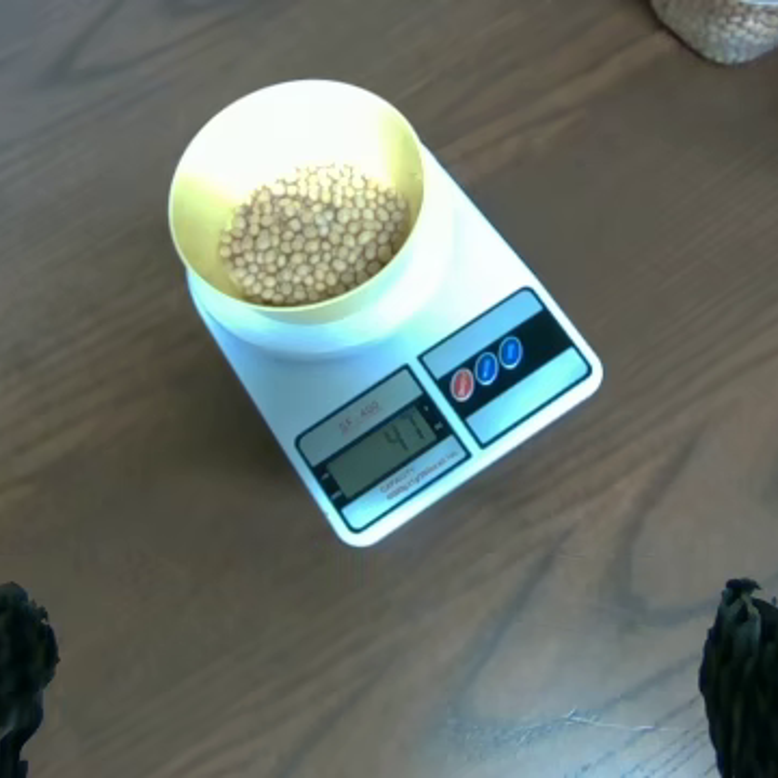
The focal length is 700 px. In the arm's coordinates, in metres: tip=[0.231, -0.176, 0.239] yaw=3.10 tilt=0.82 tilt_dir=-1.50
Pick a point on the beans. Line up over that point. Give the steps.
Beans: pixel (314, 230)
Spot straight below the gripper: (443, 648)
Error right in the picture ≈ -0.057 m
Error up in the picture ≈ 0.191 m
Picture right, in the arm's axes = (cos(yaw), sin(yaw)) = (cos(3.10), sin(3.10)) = (-0.999, 0.042)
Picture up, in the arm's axes = (-sin(yaw), cos(yaw)) = (-0.042, -0.999)
Move = error right · picture right + error up · picture up = -0.057 · (-0.999, 0.042) + 0.191 · (-0.042, -0.999) = (0.049, -0.193) m
New position = tip + move = (0.231, -0.176) + (0.049, -0.193) = (0.280, -0.369) m
Length of the move = √(0.049² + (-0.193)²) = 0.199 m
Lined up before the move (within 0.02 m)? 0.199 ≥ 0.02, so no
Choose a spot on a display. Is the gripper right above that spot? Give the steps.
Display: pixel (387, 450)
Spot straight below the gripper: (443, 648)
Error right in the picture ≈ -0.025 m
Error up in the picture ≈ 0.089 m
Picture right, in the arm's axes = (cos(yaw), sin(yaw)) = (cos(3.10), sin(3.10)) = (-0.999, 0.042)
Picture up, in the arm's axes = (-sin(yaw), cos(yaw)) = (-0.042, -0.999)
Move = error right · picture right + error up · picture up = -0.025 · (-0.999, 0.042) + 0.089 · (-0.042, -0.999) = (0.021, -0.090) m
New position = tip + move = (0.231, -0.176) + (0.021, -0.090) = (0.252, -0.266) m
Length of the move = √(0.021² + (-0.090)²) = 0.092 m
Lined up (within 0.02 m)? 0.092 ≥ 0.02, so no
